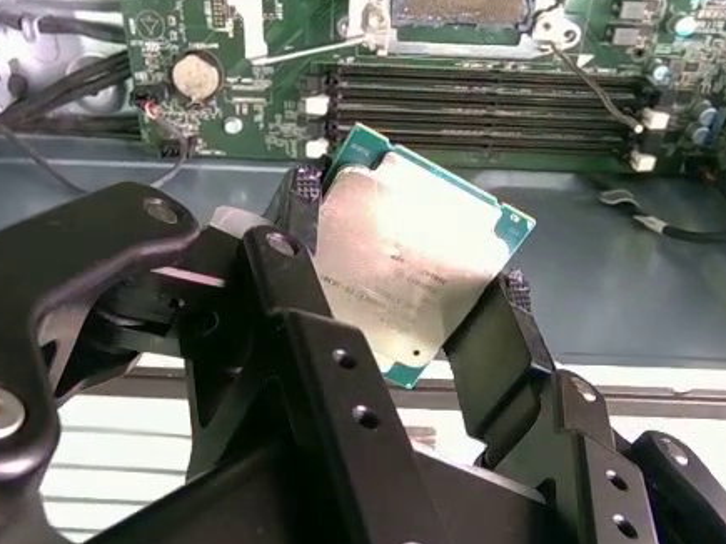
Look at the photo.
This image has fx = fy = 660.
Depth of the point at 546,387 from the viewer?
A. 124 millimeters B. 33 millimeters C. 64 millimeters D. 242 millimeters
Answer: A. 124 millimeters
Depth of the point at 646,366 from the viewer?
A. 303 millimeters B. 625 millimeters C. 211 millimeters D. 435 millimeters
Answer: C. 211 millimeters
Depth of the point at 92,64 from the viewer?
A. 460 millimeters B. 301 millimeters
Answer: B. 301 millimeters
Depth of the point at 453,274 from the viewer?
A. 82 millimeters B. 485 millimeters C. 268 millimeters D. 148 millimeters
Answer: D. 148 millimeters
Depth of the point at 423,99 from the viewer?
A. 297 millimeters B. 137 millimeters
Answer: A. 297 millimeters
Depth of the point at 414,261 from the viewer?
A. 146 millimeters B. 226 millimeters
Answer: A. 146 millimeters
